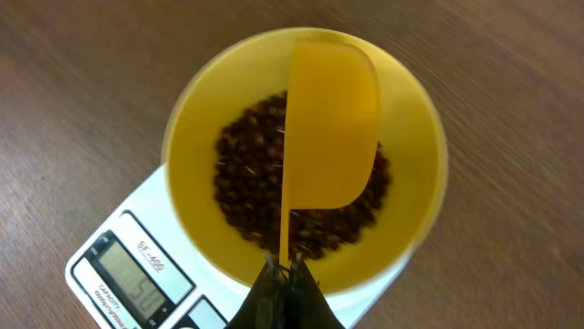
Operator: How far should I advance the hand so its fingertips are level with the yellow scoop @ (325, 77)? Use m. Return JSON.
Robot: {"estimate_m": 0.043}
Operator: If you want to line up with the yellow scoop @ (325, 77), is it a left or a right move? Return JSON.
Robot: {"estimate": "right"}
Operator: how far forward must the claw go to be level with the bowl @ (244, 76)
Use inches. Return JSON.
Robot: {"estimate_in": 3.4}
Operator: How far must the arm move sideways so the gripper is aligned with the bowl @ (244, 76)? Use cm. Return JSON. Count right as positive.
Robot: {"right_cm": -2.4}
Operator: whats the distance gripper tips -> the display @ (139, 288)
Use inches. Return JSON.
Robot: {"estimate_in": 5.2}
